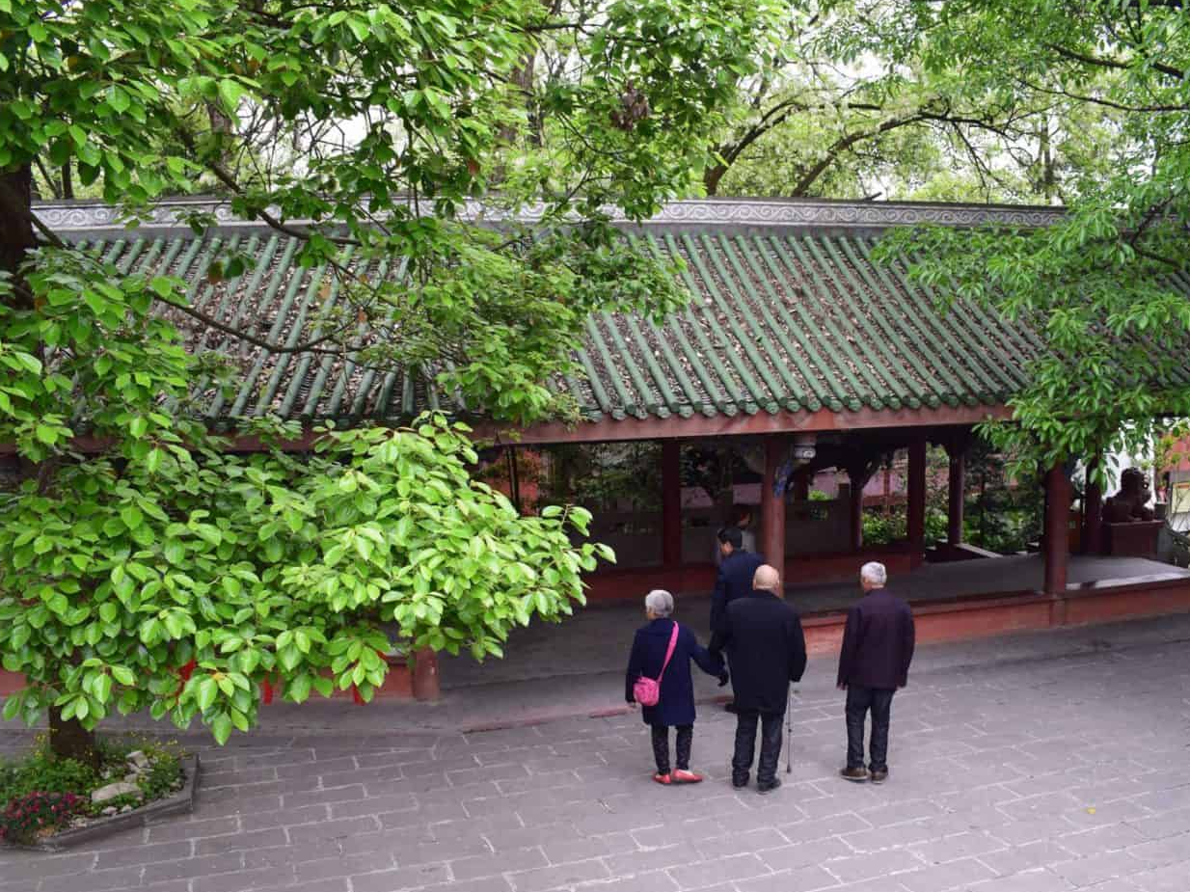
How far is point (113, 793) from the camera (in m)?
6.395
